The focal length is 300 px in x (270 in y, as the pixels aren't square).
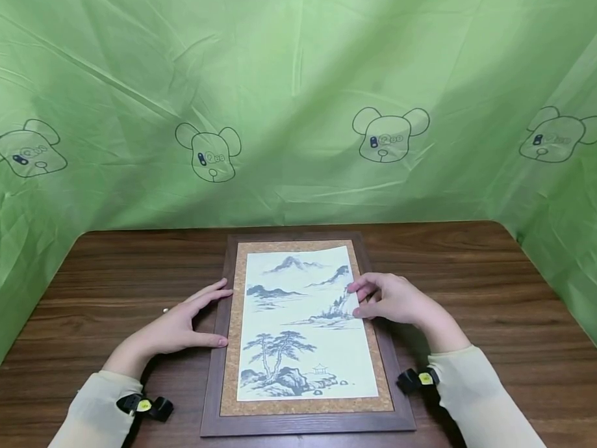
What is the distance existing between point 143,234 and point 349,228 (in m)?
0.482

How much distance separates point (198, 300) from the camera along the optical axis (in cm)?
51.7

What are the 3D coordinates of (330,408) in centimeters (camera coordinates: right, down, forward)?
(4.6, 29.7, 44.2)

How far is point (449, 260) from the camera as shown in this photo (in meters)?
0.658

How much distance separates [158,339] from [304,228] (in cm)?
38.0

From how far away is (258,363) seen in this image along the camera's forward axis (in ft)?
1.572

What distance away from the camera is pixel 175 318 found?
474mm

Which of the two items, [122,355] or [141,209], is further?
[141,209]

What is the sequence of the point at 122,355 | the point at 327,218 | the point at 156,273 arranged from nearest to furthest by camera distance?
the point at 122,355 < the point at 156,273 < the point at 327,218

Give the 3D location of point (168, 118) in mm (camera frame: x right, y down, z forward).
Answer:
(-209, -187, 476)

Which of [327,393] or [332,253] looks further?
[332,253]

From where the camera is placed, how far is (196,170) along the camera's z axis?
550mm

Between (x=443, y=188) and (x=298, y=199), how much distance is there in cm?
29.6

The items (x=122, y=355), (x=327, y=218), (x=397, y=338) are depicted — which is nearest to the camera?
(x=122, y=355)

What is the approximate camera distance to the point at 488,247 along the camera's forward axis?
2.241ft

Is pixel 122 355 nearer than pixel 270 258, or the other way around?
pixel 122 355

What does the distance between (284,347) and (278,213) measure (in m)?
0.306

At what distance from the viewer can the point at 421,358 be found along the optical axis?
51.7 cm

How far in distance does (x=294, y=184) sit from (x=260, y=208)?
0.104 m

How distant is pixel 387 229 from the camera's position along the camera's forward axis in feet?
2.303

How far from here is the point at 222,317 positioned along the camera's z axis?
53.3cm

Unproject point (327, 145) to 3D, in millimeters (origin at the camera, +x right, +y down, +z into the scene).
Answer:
(52, -155, 542)

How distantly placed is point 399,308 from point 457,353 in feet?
0.302
